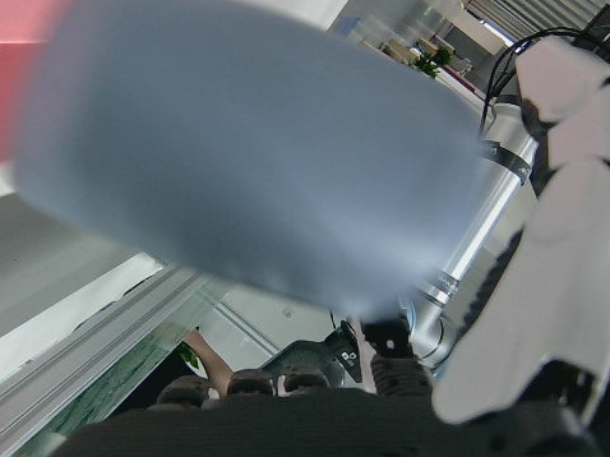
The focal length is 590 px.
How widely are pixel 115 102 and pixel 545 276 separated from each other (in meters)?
0.100

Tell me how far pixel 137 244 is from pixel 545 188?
0.303 ft

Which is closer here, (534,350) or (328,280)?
(534,350)

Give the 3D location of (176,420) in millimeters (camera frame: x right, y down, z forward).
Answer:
(-18, 27, 81)

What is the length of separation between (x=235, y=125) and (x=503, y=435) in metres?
0.079

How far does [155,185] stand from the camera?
0.426 feet

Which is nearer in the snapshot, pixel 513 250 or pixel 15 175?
pixel 513 250

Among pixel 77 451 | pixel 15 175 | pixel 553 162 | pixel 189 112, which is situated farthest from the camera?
pixel 15 175

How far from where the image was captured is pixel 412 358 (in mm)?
148

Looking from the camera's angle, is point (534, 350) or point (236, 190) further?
point (236, 190)

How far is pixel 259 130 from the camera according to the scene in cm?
12.2

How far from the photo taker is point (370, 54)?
15.1cm

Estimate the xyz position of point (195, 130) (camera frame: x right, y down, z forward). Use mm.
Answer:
(-23, -20, 123)

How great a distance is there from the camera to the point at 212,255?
139mm

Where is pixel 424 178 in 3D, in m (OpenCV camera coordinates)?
(0.025, -0.011, 0.126)

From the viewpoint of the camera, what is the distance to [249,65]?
139 millimetres

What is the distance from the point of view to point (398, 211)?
12.5 centimetres

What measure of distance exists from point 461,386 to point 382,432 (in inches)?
0.50

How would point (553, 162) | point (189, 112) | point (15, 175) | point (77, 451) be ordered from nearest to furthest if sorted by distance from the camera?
1. point (77, 451)
2. point (553, 162)
3. point (189, 112)
4. point (15, 175)

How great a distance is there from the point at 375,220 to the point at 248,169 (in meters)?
0.028

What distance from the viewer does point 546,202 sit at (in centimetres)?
9.5

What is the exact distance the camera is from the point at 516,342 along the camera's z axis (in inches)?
3.23
